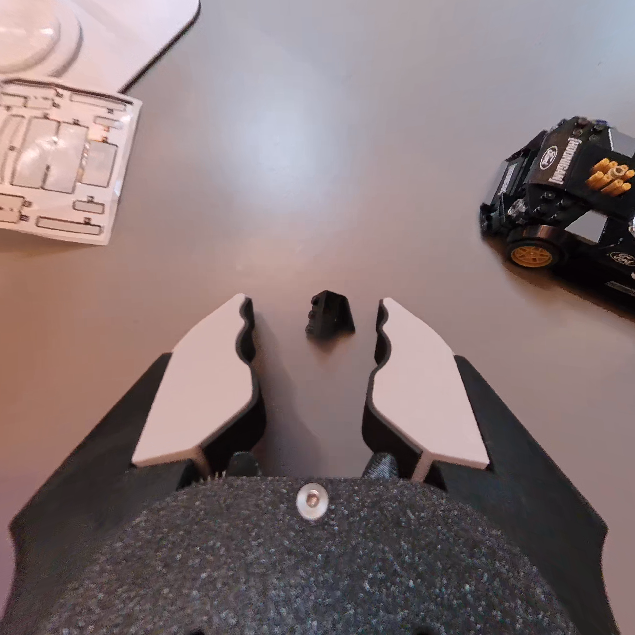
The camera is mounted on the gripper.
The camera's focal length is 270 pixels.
Query: What's the range from the camera to the sticker sheet at [59, 164]?
Result: 163 mm
Query: What's the as-the-crow-flies distance from the black lego car at [563, 192] to the white tray at [137, 37]?
Result: 291 mm
Query: Q: distance between the point at [443, 177] and the sticker sheet at [59, 164]?
Result: 237 mm
Query: Please determine how far apart the point at [568, 178] and the point at [168, 355] are.
Result: 190 mm
Query: Give the range difference of the white tray at [137, 37] relative to the black lego car at [563, 192].
Result: 64 mm
Query: How far does the point at [443, 177] lie from the point of view of this shot?
Result: 166 mm
